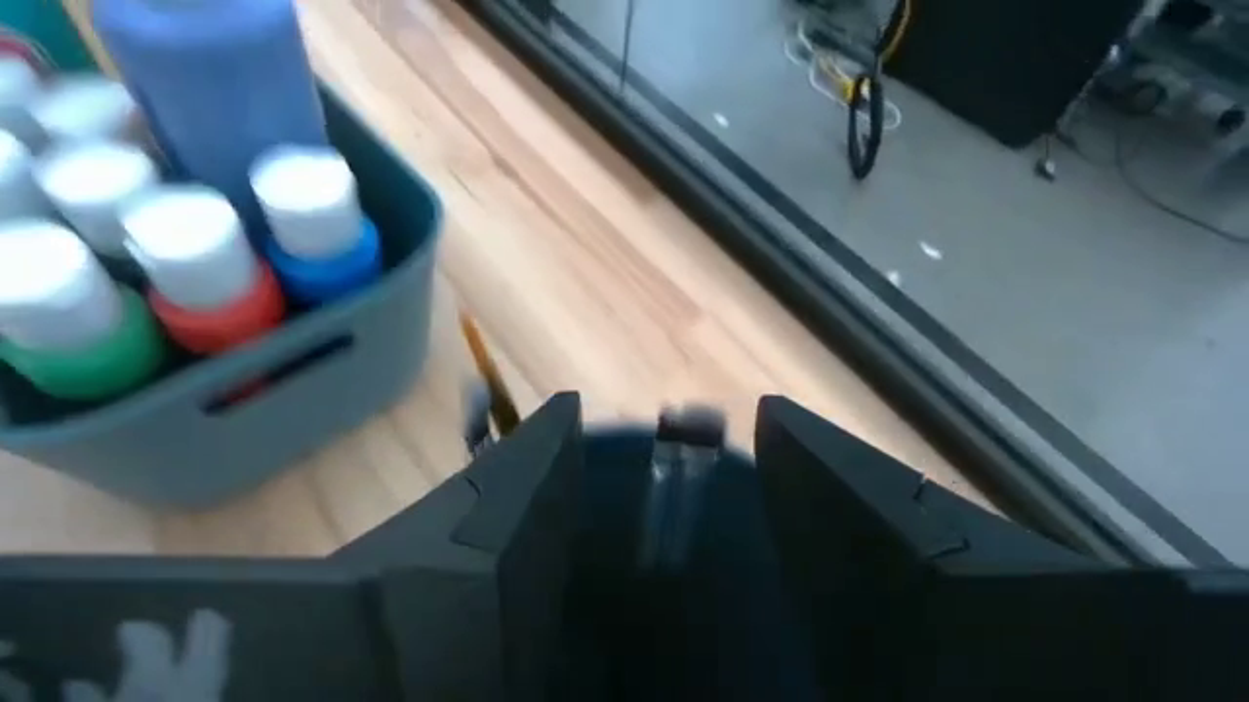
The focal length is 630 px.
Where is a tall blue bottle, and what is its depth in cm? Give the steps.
Location: (209, 57)
Endpoints: (152, 127), (301, 45)
Apparent size = √((301 − 152)² + (127 − 45)²) = 170 px
True size ≈ 4.8 cm
Depth = focal length × true size ÷ apparent size = 630 × 4.8 ÷ 170 = 17.8 cm
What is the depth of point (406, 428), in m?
0.253
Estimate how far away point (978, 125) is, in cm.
206.1
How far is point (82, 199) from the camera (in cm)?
17.0
